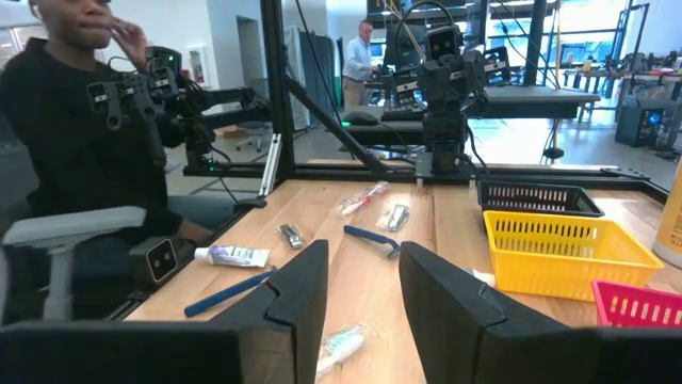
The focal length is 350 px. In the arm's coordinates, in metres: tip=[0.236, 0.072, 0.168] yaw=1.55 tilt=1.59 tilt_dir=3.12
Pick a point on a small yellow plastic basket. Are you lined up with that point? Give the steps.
Small yellow plastic basket: pixel (538, 267)
Going straight down, the gripper lands: below the image
Offset right in the image ≈ 0.188 m
Offset up in the image ≈ 0.210 m
Image right, in the arm's axes = (cos(yaw), sin(yaw)) = (cos(1.55), sin(1.55)) = (0.021, 1.000)
Image up, in the arm's axes = (-sin(yaw), cos(yaw)) = (-1.000, 0.021)
Move = offset right * image right + offset up * image up = 0.188 * (0.021, 1.000) + 0.210 * (-1.000, 0.021) = (-0.206, 0.192) m
New position = tip + move = (0.236, 0.072) + (-0.206, 0.192) = (0.030, 0.264) m
Distance to move = sqrt((-0.206)^2 + 0.192^2) = 0.282 m
Lined up (within 0.02 m)? 0.282 >= 0.02, so no
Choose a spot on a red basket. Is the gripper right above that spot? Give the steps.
Red basket: pixel (631, 305)
Going straight down, the gripper lands: below the image
Offset right in the image ≈ 0.241 m
Offset up in the image ≈ 0.156 m
Image right, in the arm's axes = (cos(yaw), sin(yaw)) = (cos(1.55), sin(1.55)) = (0.021, 1.000)
Image up, in the arm's axes = (-sin(yaw), cos(yaw)) = (-1.000, 0.021)
Move = offset right * image right + offset up * image up = 0.241 * (0.021, 1.000) + 0.156 * (-1.000, 0.021) = (-0.151, 0.244) m
New position = tip + move = (0.236, 0.072) + (-0.151, 0.244) = (0.085, 0.316) m
Distance to move = sqrt((-0.151)^2 + 0.244^2) = 0.287 m
Lined up (within 0.02 m)? 0.287 >= 0.02, so no
